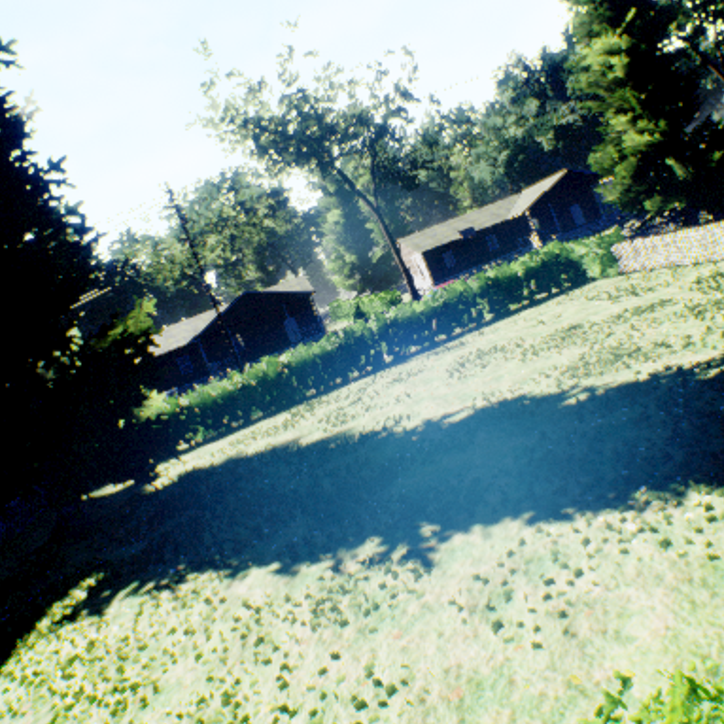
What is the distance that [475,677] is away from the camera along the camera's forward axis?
5982mm

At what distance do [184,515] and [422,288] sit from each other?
5297 cm

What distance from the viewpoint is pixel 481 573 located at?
763 cm

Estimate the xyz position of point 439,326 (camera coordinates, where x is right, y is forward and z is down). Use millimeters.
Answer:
(3535, 27282, -1727)

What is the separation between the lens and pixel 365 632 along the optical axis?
7.45 meters

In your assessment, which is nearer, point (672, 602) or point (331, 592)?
point (672, 602)

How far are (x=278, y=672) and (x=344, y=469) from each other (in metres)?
6.77

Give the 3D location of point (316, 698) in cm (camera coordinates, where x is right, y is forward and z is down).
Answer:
(-45, 668, 338)

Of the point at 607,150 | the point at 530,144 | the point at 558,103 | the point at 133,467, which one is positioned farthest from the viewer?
the point at 530,144

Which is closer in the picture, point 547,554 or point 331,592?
point 547,554

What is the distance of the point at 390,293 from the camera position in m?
44.7

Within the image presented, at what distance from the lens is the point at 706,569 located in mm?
6039

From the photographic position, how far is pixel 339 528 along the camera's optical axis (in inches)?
426

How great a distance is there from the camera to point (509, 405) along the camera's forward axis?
1377 cm

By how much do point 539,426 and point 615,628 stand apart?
6094 mm

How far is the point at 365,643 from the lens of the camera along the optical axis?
724cm

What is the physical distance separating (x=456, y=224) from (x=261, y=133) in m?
27.1

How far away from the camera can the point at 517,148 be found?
239ft

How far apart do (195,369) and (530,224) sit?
3430cm

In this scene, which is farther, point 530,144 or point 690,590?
point 530,144

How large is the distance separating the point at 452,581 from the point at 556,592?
1497 mm

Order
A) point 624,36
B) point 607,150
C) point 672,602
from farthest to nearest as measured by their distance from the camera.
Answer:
1. point 607,150
2. point 624,36
3. point 672,602

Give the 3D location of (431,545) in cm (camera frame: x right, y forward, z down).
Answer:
(99, 877, 249)
